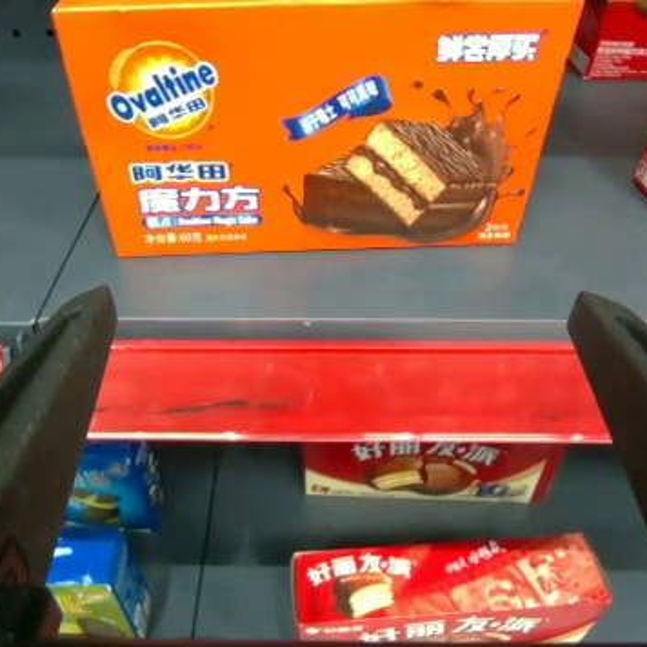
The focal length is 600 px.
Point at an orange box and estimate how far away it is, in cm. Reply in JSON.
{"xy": [309, 124], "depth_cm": 22.3}
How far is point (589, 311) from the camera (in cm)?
11.6
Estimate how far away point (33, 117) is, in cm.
38.8
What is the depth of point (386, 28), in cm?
20.1
